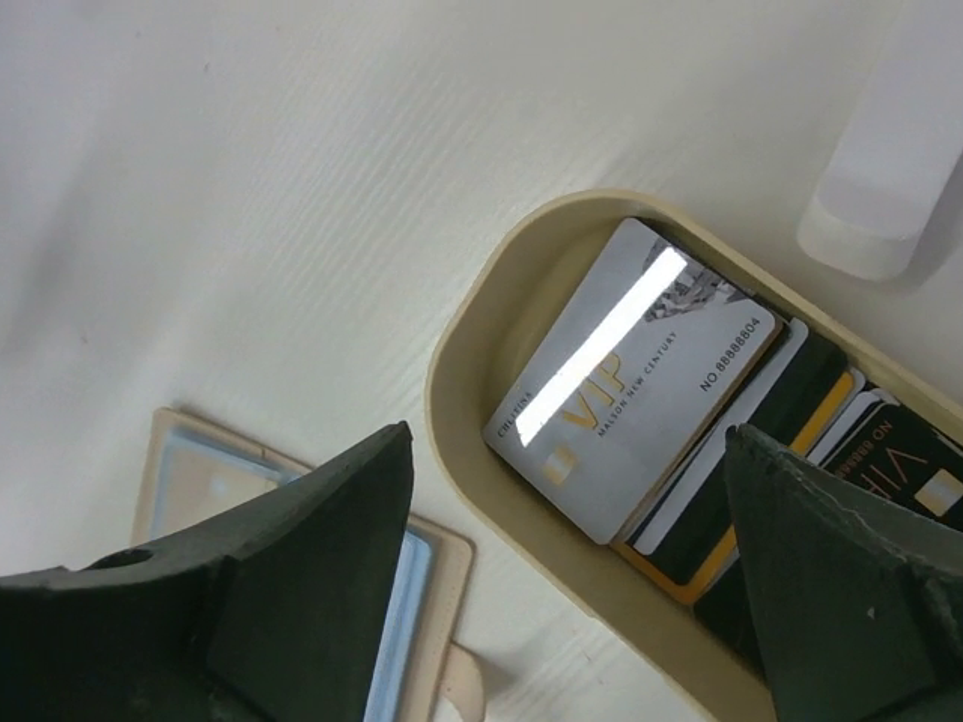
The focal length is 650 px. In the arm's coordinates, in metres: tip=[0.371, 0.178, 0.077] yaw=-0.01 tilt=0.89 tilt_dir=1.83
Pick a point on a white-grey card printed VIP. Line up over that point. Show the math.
White-grey card printed VIP: at (658, 337)
Where the gripper would land: (618, 413)
Gap right in the image ≈ 0.012 m
Gap up in the image ≈ 0.023 m
Image right, in the arm's axes = (cos(yaw), sin(yaw)) = (cos(-0.01), sin(-0.01)) = (1.000, -0.010)
Image up, in the arm's axes = (-sin(yaw), cos(yaw)) = (0.010, 1.000)
Move = gap right · image right + gap up · image up = 0.012 · (1.000, -0.010) + 0.023 · (0.010, 1.000) = (0.012, 0.023) m
New position = tip + move = (0.371, 0.178) + (0.012, 0.023) = (0.383, 0.201) m
Length of the move = √(0.012² + 0.023²) = 0.026 m
Lined up before the move (within 0.02 m)? 0.026 ≥ 0.02, so no
